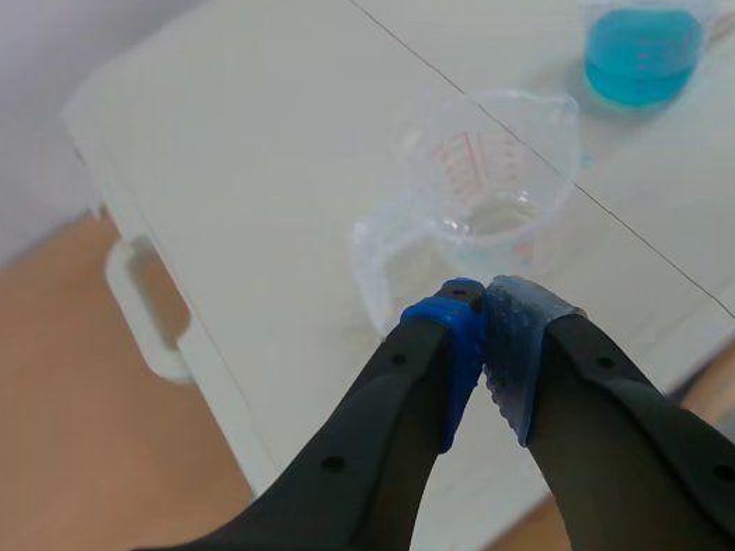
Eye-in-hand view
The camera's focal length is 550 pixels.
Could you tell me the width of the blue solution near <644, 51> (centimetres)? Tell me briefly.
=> A gripper closing on the blue solution near <644, 51> needs an opening of about 7.4 centimetres.
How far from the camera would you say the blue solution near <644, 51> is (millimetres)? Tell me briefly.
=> The range from the camera to the blue solution near <644, 51> is 342 millimetres.
